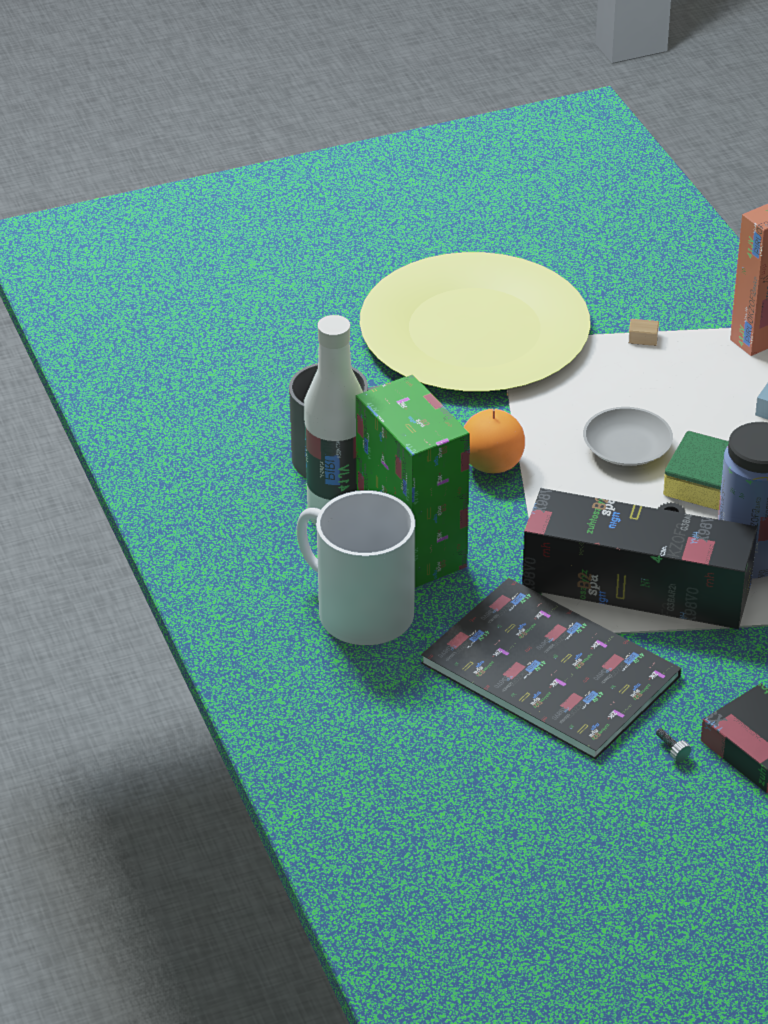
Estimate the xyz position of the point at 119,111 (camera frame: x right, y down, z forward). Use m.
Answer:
(-0.444, -0.673, 4.594)

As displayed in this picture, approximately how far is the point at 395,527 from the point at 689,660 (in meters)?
0.302

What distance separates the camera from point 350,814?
2.405m

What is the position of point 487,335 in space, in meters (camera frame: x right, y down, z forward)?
(0.110, -0.188, 2.918)

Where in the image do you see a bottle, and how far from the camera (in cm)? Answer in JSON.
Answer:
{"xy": [331, 417], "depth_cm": 259.8}

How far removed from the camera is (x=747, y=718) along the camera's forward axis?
96.50 inches

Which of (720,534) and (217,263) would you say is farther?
(217,263)

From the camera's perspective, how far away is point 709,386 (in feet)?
9.373

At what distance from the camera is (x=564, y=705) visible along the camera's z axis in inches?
97.99

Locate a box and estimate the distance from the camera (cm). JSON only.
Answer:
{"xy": [639, 557], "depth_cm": 255.3}

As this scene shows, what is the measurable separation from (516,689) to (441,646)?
0.089 meters

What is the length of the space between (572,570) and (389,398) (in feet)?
0.779

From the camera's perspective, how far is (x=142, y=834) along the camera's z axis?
11.021 ft

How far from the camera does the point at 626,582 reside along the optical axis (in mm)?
2578

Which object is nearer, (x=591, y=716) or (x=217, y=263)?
(x=591, y=716)

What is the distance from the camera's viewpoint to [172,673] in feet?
11.722

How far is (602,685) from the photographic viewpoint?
2508mm

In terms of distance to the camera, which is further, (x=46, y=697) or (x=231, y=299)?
(x=46, y=697)

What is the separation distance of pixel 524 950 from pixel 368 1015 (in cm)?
14.7
